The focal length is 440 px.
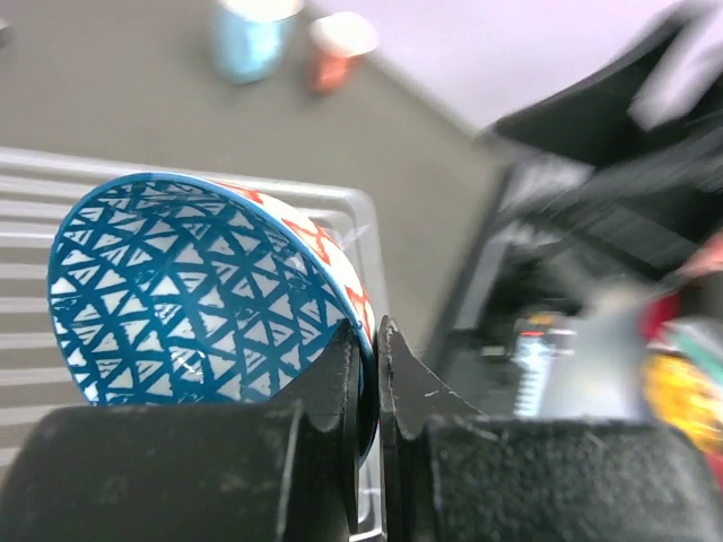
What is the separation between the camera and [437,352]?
53.8 centimetres

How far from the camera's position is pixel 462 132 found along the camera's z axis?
2.369ft

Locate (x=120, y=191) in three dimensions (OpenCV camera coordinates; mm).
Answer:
(-72, -23, 127)

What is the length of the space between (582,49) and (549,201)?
1.793 ft

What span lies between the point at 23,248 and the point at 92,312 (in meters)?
0.329

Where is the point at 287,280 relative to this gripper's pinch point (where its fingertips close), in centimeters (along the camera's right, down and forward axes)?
(-3.1, -1.6, 1.9)

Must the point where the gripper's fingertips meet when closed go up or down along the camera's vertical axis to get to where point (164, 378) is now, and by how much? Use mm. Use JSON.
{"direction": "down", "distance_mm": 24}

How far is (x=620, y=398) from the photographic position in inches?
24.49

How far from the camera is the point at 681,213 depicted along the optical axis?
0.609 feet

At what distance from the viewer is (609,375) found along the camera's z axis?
0.632m

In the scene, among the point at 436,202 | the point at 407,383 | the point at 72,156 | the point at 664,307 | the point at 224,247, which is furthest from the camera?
the point at 664,307

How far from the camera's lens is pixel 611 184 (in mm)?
188

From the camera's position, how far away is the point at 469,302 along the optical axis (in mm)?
586

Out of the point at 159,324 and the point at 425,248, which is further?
the point at 425,248

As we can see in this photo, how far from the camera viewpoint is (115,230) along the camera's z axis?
14.6 cm

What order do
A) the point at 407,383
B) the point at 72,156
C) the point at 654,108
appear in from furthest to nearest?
the point at 72,156, the point at 654,108, the point at 407,383

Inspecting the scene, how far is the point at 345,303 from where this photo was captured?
11.1 centimetres

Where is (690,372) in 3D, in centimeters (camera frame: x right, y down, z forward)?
(50.6, 15.7, 68.2)

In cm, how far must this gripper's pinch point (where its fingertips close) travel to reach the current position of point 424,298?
41.6

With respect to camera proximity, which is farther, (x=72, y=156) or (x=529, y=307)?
(x=529, y=307)

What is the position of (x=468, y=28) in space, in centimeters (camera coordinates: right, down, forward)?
(15.3, -36.8, 66.2)

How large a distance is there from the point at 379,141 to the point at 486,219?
0.197m

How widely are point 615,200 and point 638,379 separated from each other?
579 millimetres

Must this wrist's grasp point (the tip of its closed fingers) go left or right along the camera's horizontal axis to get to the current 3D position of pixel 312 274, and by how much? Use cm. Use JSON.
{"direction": "left", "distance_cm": 2.1}

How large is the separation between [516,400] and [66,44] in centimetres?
68.2

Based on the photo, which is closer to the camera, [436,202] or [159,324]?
[159,324]

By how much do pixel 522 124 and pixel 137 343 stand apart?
9.59 inches
